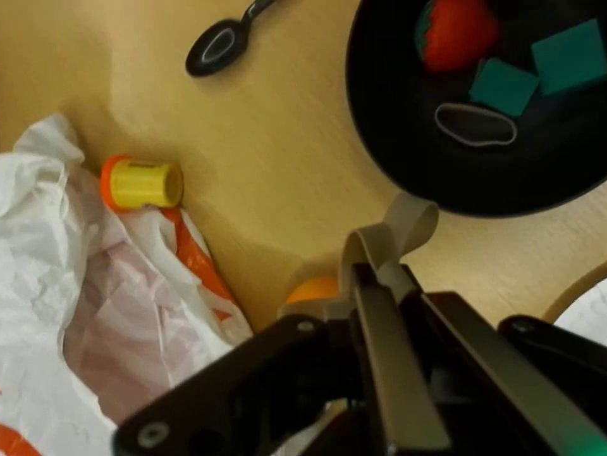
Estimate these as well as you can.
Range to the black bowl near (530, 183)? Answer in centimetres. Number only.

29.3

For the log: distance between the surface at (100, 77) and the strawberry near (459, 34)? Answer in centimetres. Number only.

32.1

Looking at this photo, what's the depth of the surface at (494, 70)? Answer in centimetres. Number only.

27.9

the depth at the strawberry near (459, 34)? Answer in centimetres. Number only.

28.0

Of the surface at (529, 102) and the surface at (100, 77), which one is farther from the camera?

surface at (100, 77)

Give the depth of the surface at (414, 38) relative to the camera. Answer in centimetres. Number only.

29.9

